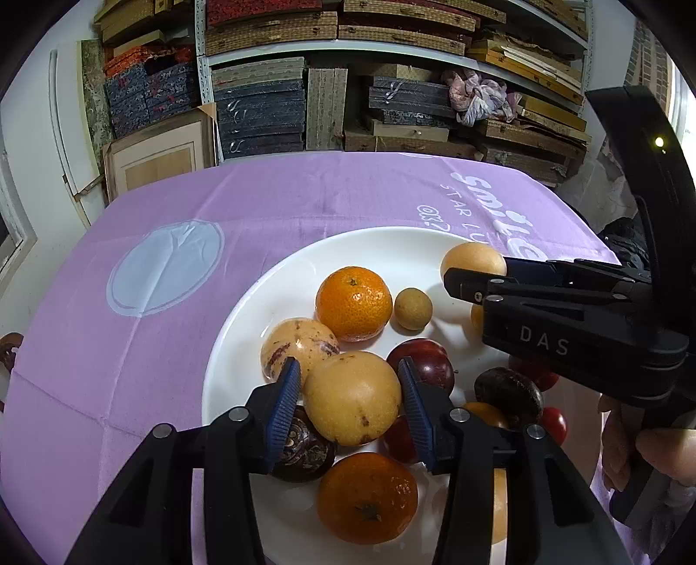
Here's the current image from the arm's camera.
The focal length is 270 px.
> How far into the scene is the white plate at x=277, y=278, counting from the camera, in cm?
17.7 centimeters
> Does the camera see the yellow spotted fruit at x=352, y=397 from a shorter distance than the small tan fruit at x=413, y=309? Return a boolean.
true
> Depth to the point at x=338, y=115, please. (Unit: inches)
38.1 inches
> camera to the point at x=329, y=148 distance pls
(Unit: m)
1.079 meters
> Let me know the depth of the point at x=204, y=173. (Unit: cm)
40.9 centimeters
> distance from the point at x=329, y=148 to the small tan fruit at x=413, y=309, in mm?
1138 millimeters
